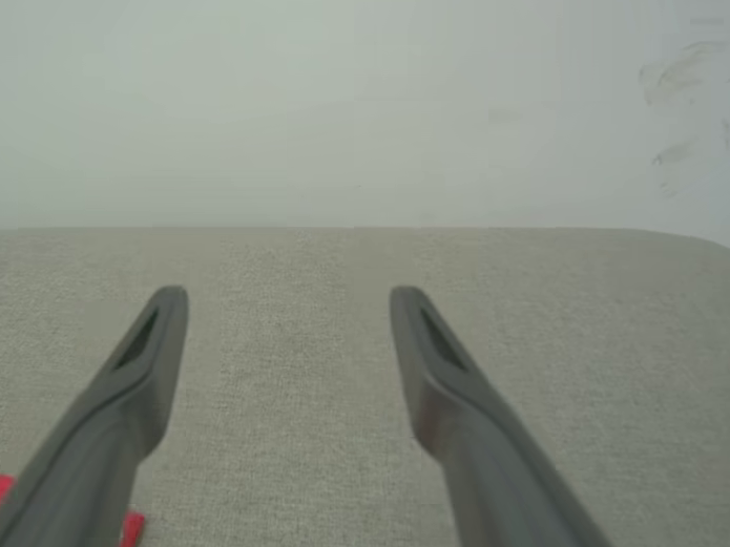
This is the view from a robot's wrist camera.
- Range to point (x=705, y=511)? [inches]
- 10.3 inches
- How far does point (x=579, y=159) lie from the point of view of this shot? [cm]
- 65.0 centimetres
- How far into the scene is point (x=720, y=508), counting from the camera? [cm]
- 26.5 centimetres
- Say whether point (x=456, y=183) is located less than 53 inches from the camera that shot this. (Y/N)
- Y
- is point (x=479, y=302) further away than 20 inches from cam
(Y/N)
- N
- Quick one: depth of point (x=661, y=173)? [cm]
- 65.9 centimetres
